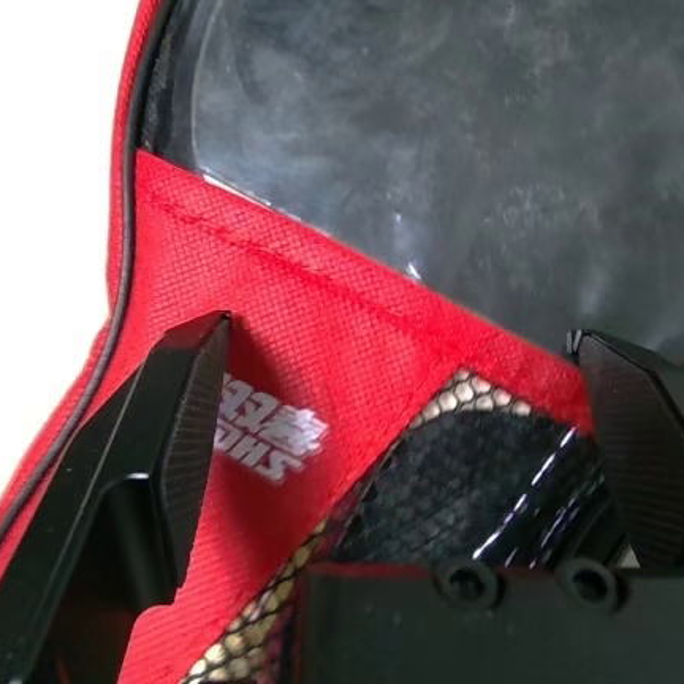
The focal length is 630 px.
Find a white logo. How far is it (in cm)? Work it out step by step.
Pixel: (269, 437)
Opposite edges: (250, 467), (277, 401)
Span in the image = √((277 − 250)² + (467 − 401)²) = 71 px
True span ≈ 1.5 cm
Depth = focal length × true span ÷ span in the image = 630 × 1.5 ÷ 71 = 13.3 cm
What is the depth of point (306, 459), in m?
0.134
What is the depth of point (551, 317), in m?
0.134
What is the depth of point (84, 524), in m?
0.071
